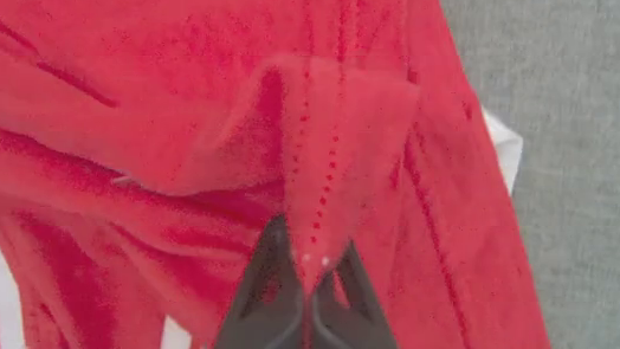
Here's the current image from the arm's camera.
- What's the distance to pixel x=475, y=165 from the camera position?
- That's 14.4 centimeters.
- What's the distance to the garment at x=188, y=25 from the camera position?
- That's 15.8 centimeters.
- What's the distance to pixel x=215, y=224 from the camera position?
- That's 14.6 centimeters.
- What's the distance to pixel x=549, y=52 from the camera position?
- That's 15.3 centimeters.
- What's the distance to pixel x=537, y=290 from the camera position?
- That's 14.9 centimeters.
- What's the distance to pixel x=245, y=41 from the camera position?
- That's 15.1 centimeters.
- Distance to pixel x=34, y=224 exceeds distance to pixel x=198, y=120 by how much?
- Looks like 4.3 centimeters.
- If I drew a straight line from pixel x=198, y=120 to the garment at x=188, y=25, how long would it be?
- Close to 3.0 centimeters.
